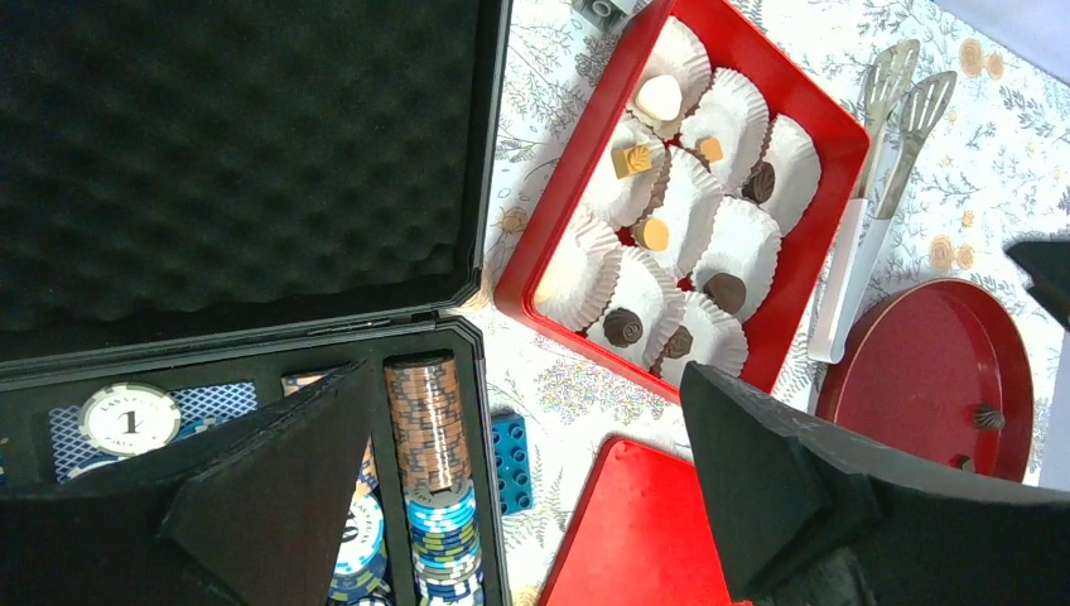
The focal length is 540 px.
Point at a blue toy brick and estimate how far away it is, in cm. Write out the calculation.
Position in the image: (506, 423)
Edge pixels: (506, 413), (518, 512)
Apparent size = √((518 - 506)² + (512 - 413)²) = 100 px
Real size ≈ 6.8 cm
Distance = focal length × real size / apparent size = 540 × 6.8 / 100 = 36.7 cm
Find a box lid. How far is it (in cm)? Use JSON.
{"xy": [246, 154], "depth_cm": 22.9}
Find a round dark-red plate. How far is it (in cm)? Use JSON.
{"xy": [934, 362], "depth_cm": 54.8}
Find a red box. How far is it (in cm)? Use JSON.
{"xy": [741, 51], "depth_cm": 39.2}
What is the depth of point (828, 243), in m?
0.405
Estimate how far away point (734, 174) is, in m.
0.427
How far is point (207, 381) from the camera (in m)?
0.267
